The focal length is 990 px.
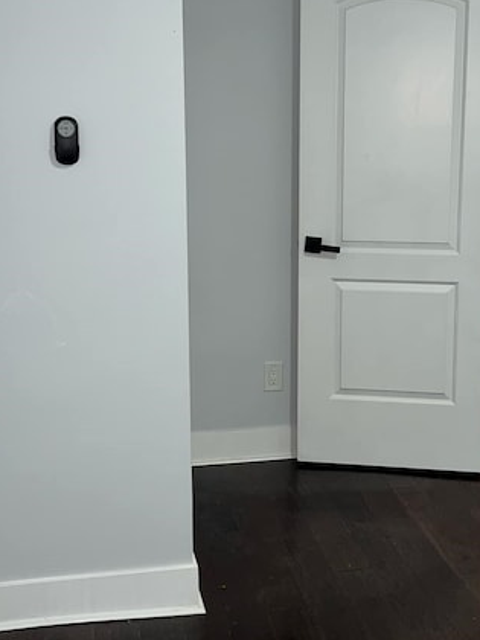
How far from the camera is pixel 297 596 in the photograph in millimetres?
3030

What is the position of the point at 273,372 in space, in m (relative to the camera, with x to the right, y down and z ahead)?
(0.14, 0.21, 4.08)

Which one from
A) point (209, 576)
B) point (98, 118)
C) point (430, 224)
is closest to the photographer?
point (98, 118)

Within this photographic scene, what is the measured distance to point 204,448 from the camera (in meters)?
4.08

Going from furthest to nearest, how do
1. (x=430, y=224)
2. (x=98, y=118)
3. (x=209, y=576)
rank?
(x=430, y=224), (x=209, y=576), (x=98, y=118)

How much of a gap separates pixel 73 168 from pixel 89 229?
17 centimetres

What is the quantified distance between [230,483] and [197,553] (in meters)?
0.59

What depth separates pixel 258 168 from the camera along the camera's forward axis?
3911 millimetres

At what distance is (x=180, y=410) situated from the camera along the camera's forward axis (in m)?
2.87

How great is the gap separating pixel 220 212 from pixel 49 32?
1.44 metres

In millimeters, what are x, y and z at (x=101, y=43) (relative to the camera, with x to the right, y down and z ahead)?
(-365, -730, 2603)

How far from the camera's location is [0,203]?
2.67 m

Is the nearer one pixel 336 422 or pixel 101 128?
pixel 101 128

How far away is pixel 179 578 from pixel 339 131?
173cm

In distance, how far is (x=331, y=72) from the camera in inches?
144

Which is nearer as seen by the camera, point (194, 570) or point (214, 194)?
point (194, 570)

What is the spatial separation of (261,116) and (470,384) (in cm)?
132

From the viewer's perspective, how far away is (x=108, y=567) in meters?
2.94

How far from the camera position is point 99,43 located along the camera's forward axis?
260 centimetres

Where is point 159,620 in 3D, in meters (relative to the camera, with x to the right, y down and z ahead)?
(-0.23, 0.86, 2.93)

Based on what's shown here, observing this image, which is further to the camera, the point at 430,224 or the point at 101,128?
the point at 430,224

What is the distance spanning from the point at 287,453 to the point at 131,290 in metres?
1.58

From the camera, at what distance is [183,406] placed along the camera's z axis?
286cm
